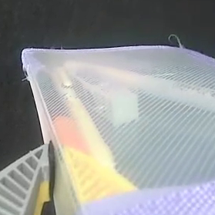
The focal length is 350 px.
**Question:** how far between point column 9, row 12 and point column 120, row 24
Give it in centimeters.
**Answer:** 7.7 centimeters

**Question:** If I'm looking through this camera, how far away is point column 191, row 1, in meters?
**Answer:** 0.251 meters

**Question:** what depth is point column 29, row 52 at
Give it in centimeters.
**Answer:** 23.8 centimeters

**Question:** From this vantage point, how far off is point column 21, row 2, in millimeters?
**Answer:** 233 millimeters

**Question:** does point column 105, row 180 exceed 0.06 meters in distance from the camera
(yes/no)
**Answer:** yes

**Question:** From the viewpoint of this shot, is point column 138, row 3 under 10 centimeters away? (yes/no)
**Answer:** no

